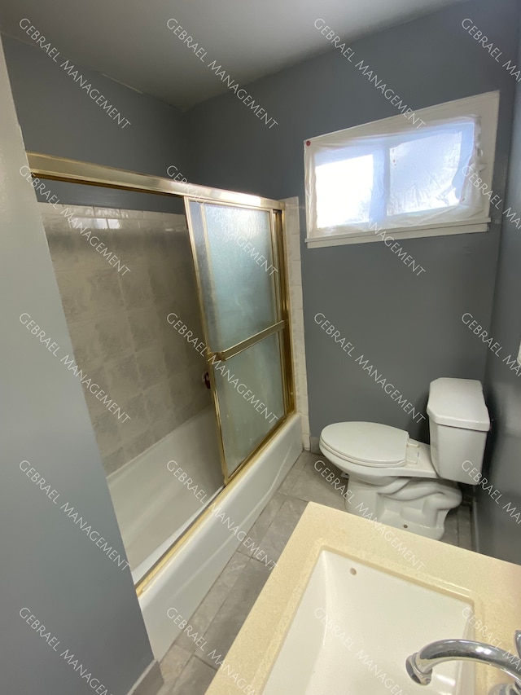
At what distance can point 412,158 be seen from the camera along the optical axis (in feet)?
5.12

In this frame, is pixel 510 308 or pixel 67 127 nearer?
pixel 510 308

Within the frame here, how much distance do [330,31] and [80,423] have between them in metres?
1.97

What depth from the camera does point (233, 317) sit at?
169 cm

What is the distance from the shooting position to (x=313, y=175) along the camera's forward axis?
5.98 ft

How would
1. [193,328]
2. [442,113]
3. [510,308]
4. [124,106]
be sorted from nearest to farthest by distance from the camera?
[510,308] → [442,113] → [124,106] → [193,328]

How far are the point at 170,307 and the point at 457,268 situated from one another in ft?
5.49

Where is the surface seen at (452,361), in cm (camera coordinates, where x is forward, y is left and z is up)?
(171, -102, -7)

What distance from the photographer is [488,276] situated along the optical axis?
1519 millimetres

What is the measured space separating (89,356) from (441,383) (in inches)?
72.1

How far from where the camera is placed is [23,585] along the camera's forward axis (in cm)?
76

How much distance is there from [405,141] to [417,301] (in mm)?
780

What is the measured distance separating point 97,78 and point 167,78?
13.9 inches

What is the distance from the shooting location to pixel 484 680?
0.55 meters

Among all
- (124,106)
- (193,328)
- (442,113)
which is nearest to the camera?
(442,113)

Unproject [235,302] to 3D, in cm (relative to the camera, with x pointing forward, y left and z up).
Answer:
(170, 13, 24)

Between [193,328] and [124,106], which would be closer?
[124,106]

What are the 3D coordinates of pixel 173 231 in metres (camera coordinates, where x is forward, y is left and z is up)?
(2.12, 0.58, 0.77)

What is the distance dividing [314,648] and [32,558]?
0.70 m

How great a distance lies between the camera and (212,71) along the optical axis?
1.71 metres

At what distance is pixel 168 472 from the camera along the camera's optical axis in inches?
81.6

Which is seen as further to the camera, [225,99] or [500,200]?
[225,99]

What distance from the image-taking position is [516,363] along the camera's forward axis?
3.45ft
